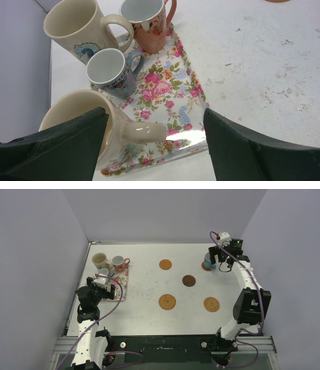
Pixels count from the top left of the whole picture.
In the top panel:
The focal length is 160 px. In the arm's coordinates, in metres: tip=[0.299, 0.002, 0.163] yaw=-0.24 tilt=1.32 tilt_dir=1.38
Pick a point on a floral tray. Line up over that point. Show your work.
Floral tray: pixel (177, 113)
Going straight down, the gripper lands at: (162, 123)
Gap right in the image ≈ 0.010 m
Gap up in the image ≈ 0.045 m
Image right, in the arm's axes = (cos(yaw), sin(yaw)) = (cos(-0.24), sin(-0.24)) = (0.971, -0.238)
Image up, in the arm's axes = (-sin(yaw), cos(yaw)) = (0.238, 0.971)
Move = gap right · image right + gap up · image up = 0.010 · (0.971, -0.238) + 0.045 · (0.238, 0.971) = (0.020, 0.041) m
Target = tip + move = (0.299, 0.002) + (0.020, 0.041) = (0.319, 0.043) m
Length of the move = √(0.020² + 0.041²) = 0.046 m
Lined up before moving (within 0.02 m)? 0.046 ≥ 0.02, so no
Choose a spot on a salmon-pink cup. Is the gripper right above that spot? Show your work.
Salmon-pink cup: pixel (152, 33)
Going straight down, the gripper lands at: (162, 123)
Gap right in the image ≈ -0.024 m
Gap up in the image ≈ 0.174 m
Image right, in the arm's axes = (cos(yaw), sin(yaw)) = (cos(-0.24), sin(-0.24)) = (0.971, -0.238)
Image up, in the arm's axes = (-sin(yaw), cos(yaw)) = (0.238, 0.971)
Move = gap right · image right + gap up · image up = -0.024 · (0.971, -0.238) + 0.174 · (0.238, 0.971) = (0.018, 0.175) m
Target = tip + move = (0.299, 0.002) + (0.018, 0.175) = (0.317, 0.177) m
Length of the move = √(0.018² + 0.175²) = 0.176 m
Lined up (within 0.02 m)? 0.176 ≥ 0.02, so no
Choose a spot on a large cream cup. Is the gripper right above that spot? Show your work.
Large cream cup: pixel (71, 107)
Going straight down, the gripper lands at: (162, 123)
Gap right in the image ≈ -0.114 m
Gap up in the image ≈ 0.019 m
Image right, in the arm's axes = (cos(yaw), sin(yaw)) = (cos(-0.24), sin(-0.24)) = (0.971, -0.238)
Image up, in the arm's axes = (-sin(yaw), cos(yaw)) = (0.238, 0.971)
Move = gap right · image right + gap up · image up = -0.114 · (0.971, -0.238) + 0.019 · (0.238, 0.971) = (-0.106, 0.046) m
Target = tip + move = (0.299, 0.002) + (-0.106, 0.046) = (0.193, 0.048) m
Length of the move = √((-0.106)² + 0.046²) = 0.116 m
Lined up (within 0.02 m)? 0.116 ≥ 0.02, so no
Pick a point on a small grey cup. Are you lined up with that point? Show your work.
Small grey cup: pixel (107, 69)
Going straight down, the gripper lands at: (162, 123)
Gap right in the image ≈ -0.109 m
Gap up in the image ≈ 0.112 m
Image right, in the arm's axes = (cos(yaw), sin(yaw)) = (cos(-0.24), sin(-0.24)) = (0.971, -0.238)
Image up, in the arm's axes = (-sin(yaw), cos(yaw)) = (0.238, 0.971)
Move = gap right · image right + gap up · image up = -0.109 · (0.971, -0.238) + 0.112 · (0.238, 0.971) = (-0.079, 0.135) m
Target = tip + move = (0.299, 0.002) + (-0.079, 0.135) = (0.220, 0.137) m
Length of the move = √((-0.079)² + 0.135²) = 0.156 m
Lined up (within 0.02 m)? 0.156 ≥ 0.02, so no
